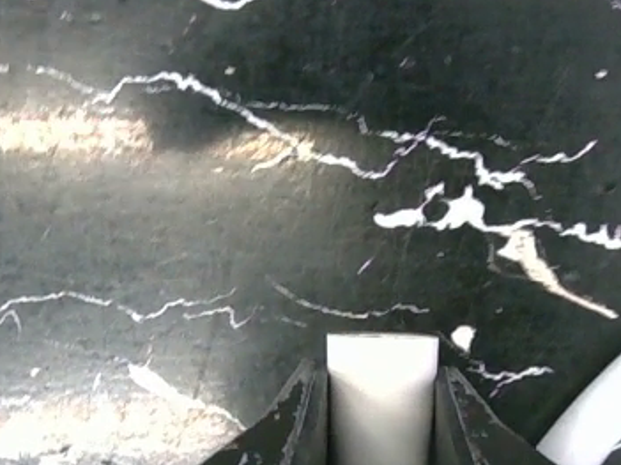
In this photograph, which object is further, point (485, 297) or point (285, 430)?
point (485, 297)

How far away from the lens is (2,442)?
164 millimetres

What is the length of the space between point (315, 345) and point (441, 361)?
31 mm

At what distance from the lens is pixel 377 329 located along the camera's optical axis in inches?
6.52

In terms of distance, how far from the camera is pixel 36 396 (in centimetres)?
16.5

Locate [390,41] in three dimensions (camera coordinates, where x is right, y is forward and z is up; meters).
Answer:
(0.020, 0.175, 0.047)

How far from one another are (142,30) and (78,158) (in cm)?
3.4

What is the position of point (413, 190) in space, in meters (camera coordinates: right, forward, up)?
(0.025, 0.170, 0.010)

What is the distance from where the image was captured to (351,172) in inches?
6.73

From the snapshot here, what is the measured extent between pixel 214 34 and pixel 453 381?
104mm

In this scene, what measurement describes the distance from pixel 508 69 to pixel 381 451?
100 mm

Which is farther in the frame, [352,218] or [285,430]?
[352,218]

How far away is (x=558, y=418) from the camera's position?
0.530 feet

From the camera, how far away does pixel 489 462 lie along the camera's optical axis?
86mm

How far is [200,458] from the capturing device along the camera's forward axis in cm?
16.2

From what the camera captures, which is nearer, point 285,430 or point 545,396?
point 285,430

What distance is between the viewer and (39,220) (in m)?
0.171

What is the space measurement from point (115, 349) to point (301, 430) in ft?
0.254

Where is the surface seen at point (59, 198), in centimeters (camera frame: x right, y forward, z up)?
(-5.8, 17.1, 0.8)

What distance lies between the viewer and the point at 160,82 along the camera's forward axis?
0.573 feet

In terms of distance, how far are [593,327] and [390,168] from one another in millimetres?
64
